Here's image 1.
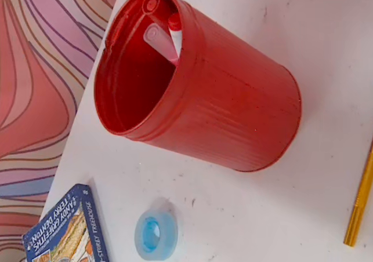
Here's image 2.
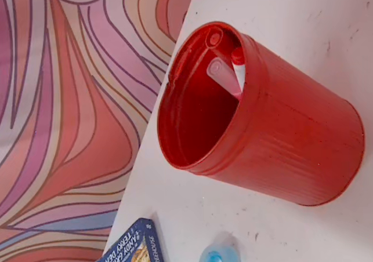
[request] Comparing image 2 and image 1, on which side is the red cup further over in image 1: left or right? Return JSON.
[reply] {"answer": "left"}
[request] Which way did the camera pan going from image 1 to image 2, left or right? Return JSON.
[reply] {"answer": "left"}
